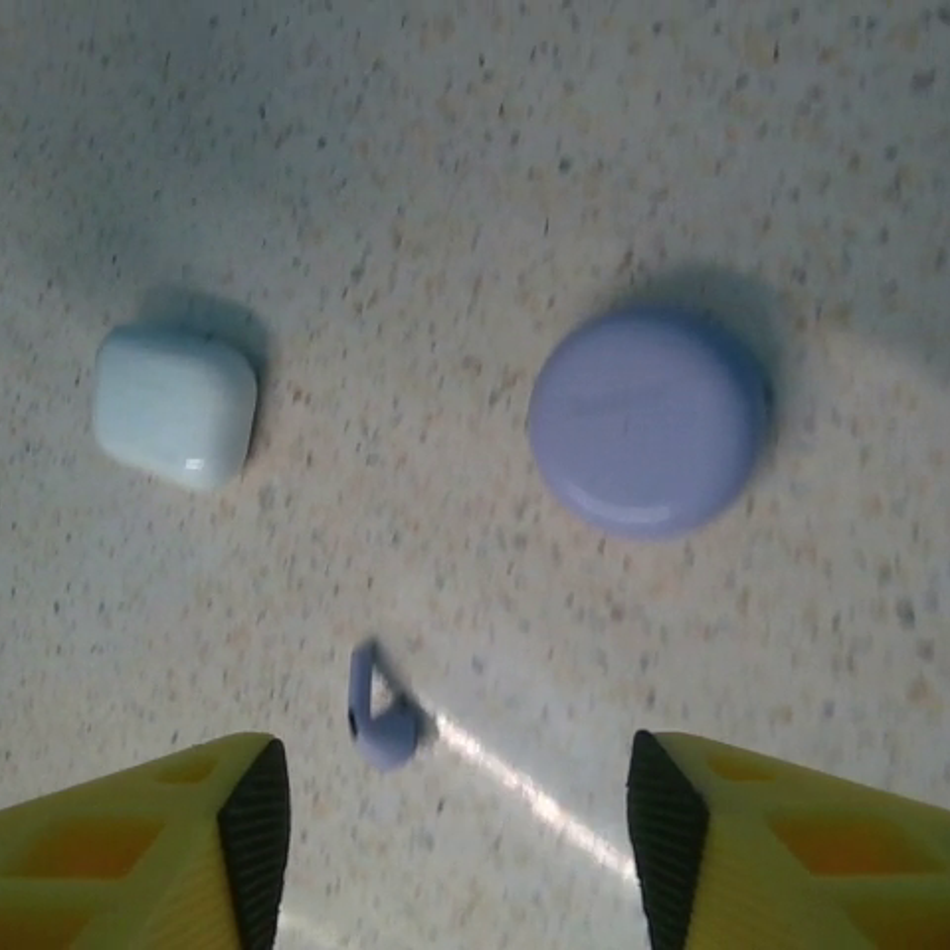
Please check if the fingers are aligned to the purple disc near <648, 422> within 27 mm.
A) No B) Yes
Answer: A) No
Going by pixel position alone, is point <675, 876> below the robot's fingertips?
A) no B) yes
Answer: B) yes
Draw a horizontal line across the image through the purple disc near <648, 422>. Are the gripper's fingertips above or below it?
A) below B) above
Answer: A) below
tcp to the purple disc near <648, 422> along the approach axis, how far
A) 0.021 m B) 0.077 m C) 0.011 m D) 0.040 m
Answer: B) 0.077 m
